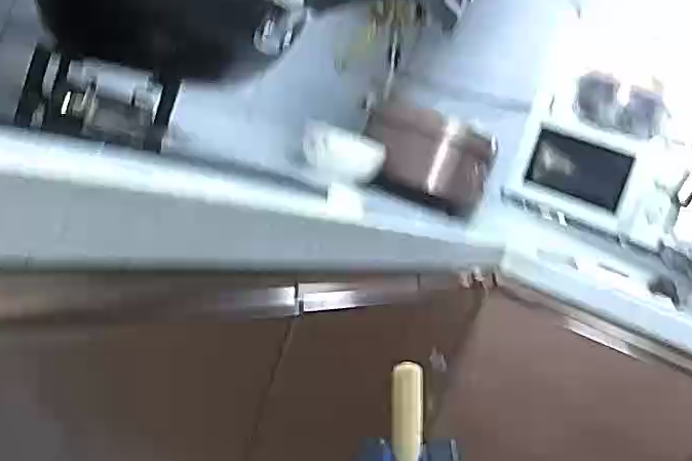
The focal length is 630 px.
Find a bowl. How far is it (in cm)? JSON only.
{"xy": [339, 153], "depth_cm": 122.9}
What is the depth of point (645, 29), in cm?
146.7
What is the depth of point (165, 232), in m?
0.323
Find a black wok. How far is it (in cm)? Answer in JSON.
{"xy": [161, 9], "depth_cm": 50.2}
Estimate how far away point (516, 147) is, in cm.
157.6
